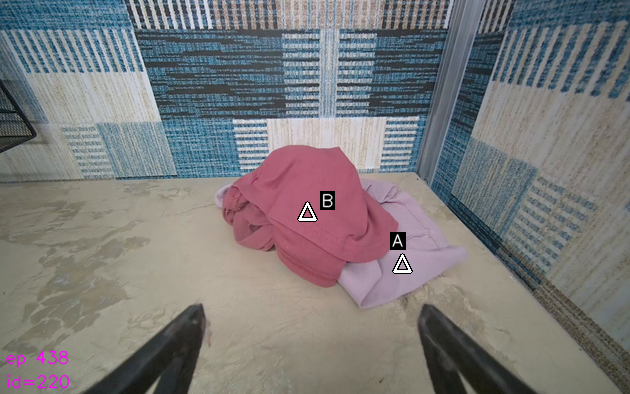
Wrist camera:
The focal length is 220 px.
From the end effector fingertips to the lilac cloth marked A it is 19.5 centimetres.
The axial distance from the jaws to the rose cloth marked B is 14.5 centimetres.
